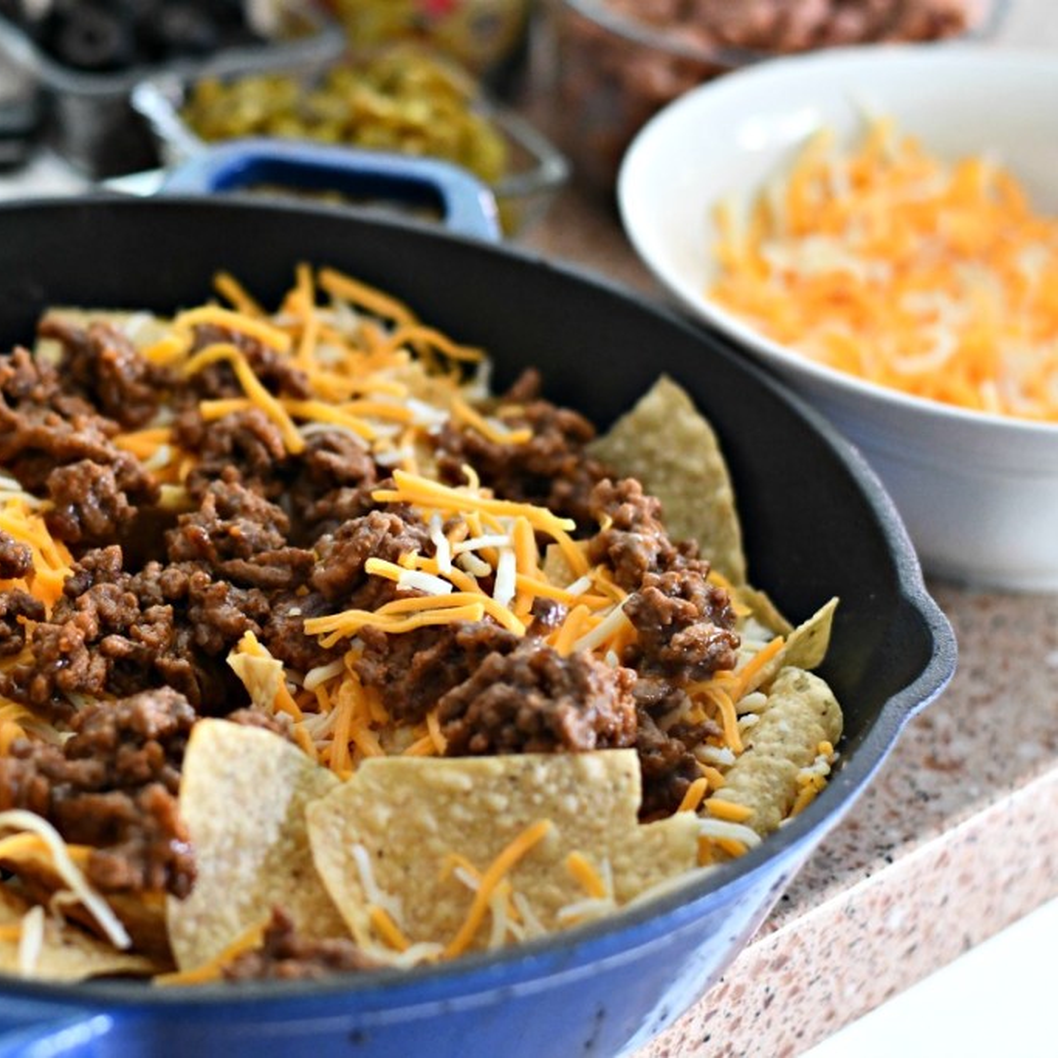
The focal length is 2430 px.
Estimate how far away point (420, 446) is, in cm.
59.6
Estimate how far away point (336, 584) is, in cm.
52.4
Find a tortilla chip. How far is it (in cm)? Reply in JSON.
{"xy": [480, 831], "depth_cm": 47.1}
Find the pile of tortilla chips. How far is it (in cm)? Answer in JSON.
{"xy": [245, 793], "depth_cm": 47.2}
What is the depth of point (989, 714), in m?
0.611
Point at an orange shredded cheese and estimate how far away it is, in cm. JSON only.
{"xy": [491, 882], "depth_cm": 46.3}
